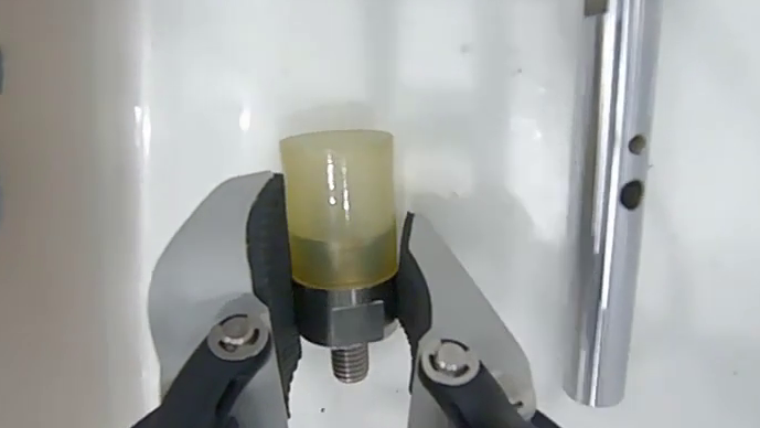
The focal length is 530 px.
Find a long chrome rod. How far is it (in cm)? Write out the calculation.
Location: (620, 11)
Opposite edges: (593, 20), (657, 23)
Apparent span = √((657 - 593)² + (23 - 20)²) = 64 px
Physical span ≈ 1.3 cm
Distance = focal length × physical span / apparent span = 530 × 1.3 / 64 = 10.8 cm
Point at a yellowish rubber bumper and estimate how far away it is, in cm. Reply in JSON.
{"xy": [335, 211], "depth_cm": 11.2}
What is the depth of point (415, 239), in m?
0.120
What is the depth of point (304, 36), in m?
0.125
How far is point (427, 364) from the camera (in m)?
0.089
